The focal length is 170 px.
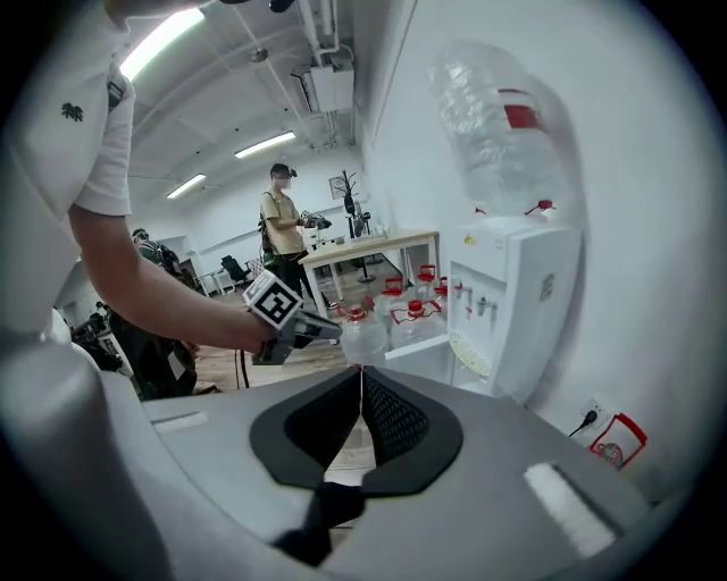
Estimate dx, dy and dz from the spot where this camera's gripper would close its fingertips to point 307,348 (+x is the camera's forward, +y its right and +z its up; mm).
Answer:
(1357, -502, -512)

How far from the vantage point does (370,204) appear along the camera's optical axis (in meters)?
3.885

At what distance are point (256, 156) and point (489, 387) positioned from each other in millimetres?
5380

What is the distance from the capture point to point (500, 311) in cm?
36.4

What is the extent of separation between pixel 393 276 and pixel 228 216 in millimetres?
4933

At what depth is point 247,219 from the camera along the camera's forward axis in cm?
412.9

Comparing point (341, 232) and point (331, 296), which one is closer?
point (331, 296)

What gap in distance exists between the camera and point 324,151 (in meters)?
3.606

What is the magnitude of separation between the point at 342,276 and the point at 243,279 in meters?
3.528

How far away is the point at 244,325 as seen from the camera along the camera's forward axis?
260 millimetres

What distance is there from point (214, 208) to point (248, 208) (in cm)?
123.4

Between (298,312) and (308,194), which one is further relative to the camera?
(308,194)

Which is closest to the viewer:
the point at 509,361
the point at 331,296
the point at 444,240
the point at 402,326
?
the point at 509,361

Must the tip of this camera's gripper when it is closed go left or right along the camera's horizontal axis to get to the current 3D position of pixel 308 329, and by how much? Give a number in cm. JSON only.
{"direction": "left", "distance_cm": 9.5}

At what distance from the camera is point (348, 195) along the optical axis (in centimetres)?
232.9

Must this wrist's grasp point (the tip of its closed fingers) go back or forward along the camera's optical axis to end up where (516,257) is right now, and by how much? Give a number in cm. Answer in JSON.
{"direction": "forward", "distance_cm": 15.7}

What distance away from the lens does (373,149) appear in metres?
2.306

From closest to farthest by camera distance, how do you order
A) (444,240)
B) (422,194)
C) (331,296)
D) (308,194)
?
(444,240) < (422,194) < (331,296) < (308,194)

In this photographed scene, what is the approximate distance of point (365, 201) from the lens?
4092 mm

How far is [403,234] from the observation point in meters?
1.320

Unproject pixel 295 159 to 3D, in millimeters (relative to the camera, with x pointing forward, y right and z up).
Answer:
(3622, -1719, 3241)

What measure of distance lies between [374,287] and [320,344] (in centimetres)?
127.5

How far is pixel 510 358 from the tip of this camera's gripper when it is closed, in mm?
484

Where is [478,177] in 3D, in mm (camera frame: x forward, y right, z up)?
(351, 298, 282)

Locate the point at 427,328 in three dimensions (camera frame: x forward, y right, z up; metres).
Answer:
(0.730, 0.286, -0.187)

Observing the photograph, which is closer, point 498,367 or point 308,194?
point 498,367

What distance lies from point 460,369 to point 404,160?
1682mm
